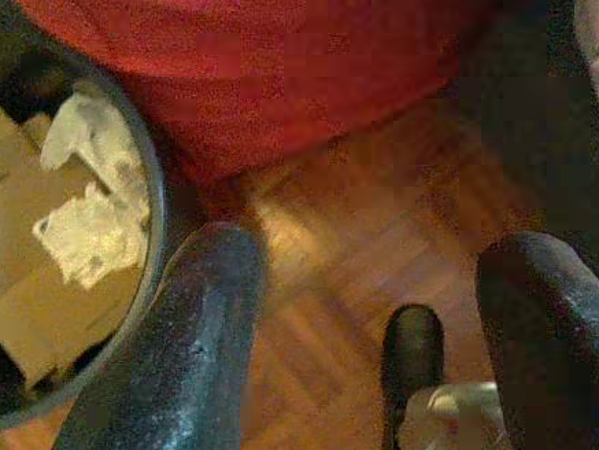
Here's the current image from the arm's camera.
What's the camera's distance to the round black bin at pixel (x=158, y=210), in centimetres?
Roughly 41.0 cm.
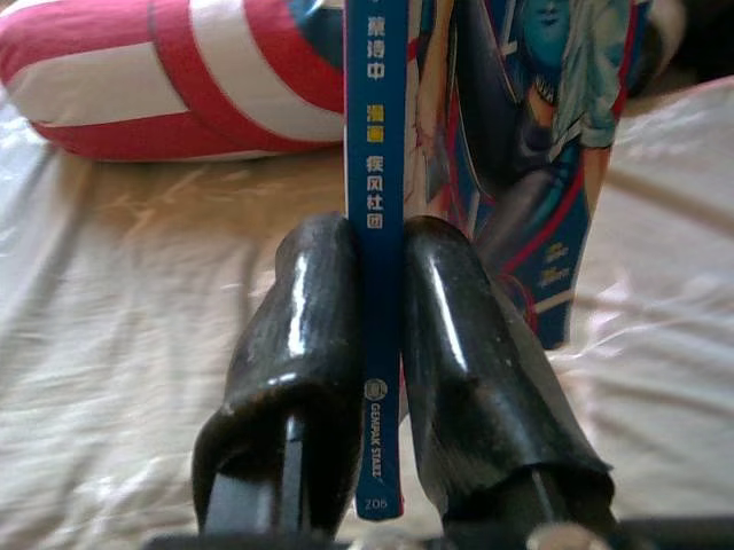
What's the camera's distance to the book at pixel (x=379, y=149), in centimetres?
Roughly 7.6 cm.
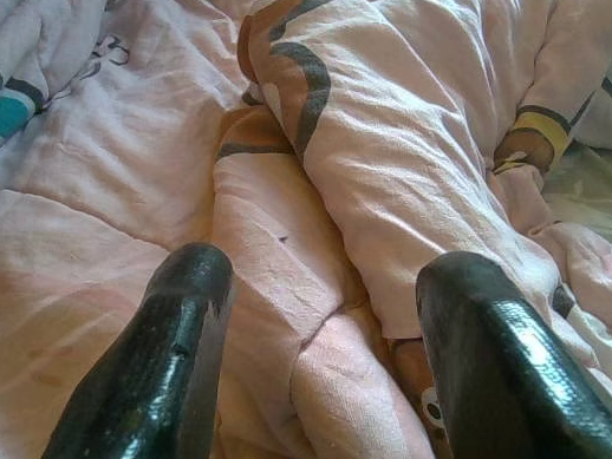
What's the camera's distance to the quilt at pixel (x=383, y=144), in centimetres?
Roughly 19.9 cm.
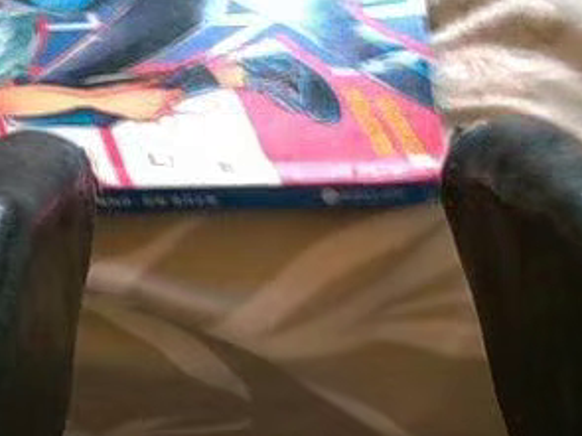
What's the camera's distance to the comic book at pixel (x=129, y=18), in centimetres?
Roughly 28.2 cm.
